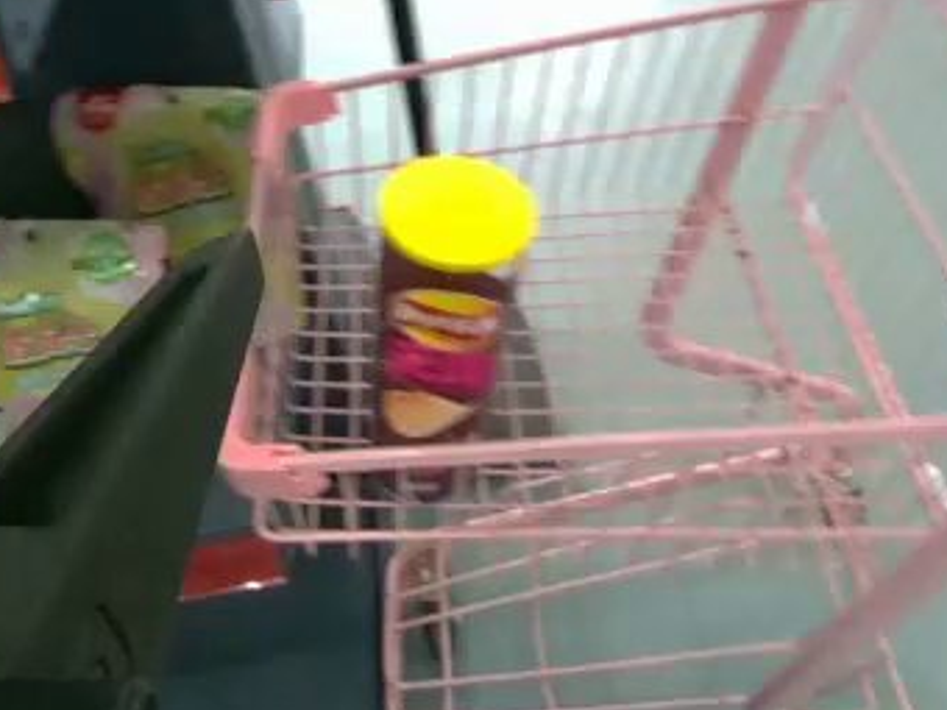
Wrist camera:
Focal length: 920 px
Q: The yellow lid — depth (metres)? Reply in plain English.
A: The camera sees the yellow lid at a depth of 0.403 metres.
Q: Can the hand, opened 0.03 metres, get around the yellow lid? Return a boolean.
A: False
